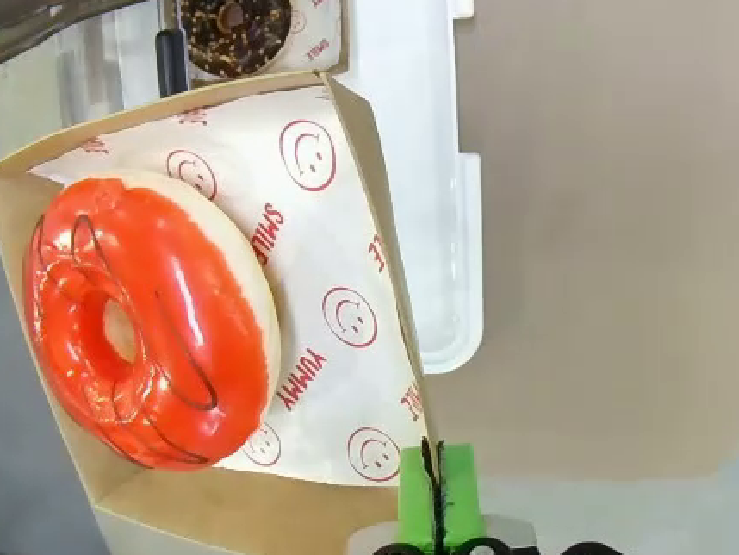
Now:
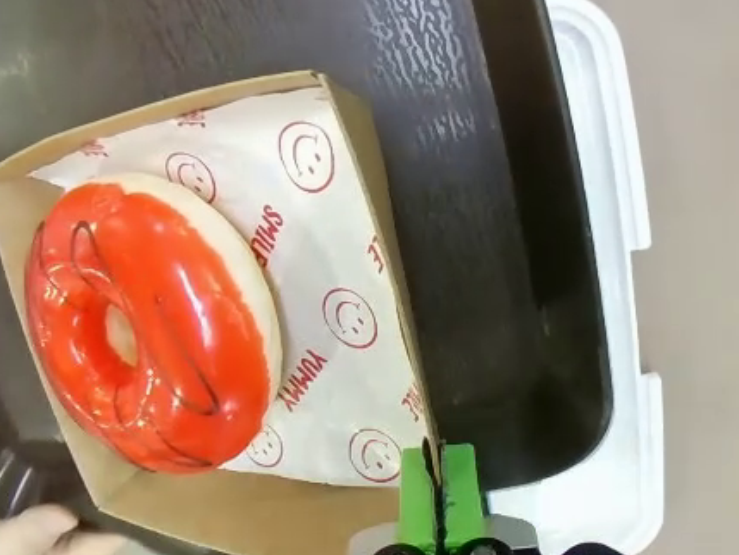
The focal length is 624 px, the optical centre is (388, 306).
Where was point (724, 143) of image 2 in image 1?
out of view
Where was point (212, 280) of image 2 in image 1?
moved
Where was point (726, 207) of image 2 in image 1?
[572, 5]
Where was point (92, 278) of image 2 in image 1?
moved
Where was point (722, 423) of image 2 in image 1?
[564, 244]
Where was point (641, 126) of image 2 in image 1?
out of view
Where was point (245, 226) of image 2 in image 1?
moved
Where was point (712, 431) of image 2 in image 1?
[552, 251]
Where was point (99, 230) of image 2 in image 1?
moved
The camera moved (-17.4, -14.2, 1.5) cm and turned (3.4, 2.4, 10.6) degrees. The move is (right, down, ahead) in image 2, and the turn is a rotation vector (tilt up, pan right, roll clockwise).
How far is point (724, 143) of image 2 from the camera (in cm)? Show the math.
Same point in image 1: out of view, so can't triangulate
Estimated depth ≈ 39.7 cm
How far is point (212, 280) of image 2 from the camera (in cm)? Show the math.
Same point in image 1: it moved, so can't triangulate
Estimated depth ≈ 14.3 cm
